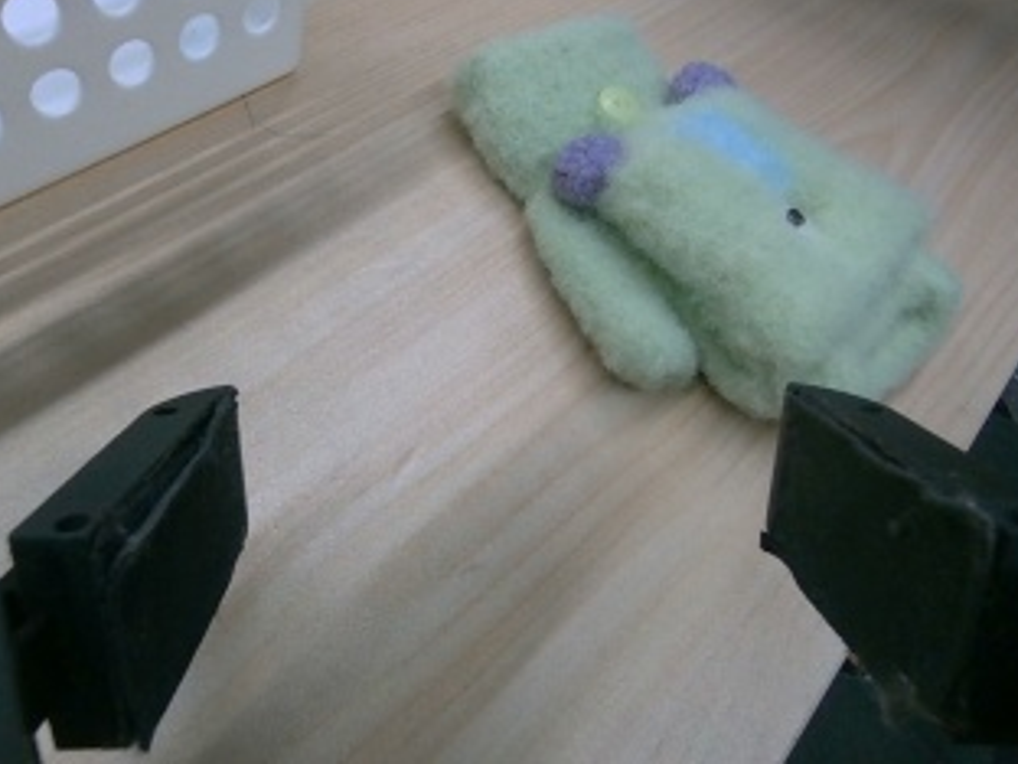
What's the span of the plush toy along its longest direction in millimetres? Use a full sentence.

The estimated length of the plush toy is 116 millimeters.

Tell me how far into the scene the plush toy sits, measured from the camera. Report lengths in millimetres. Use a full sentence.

The camera depth at the plush toy is 131 millimeters.

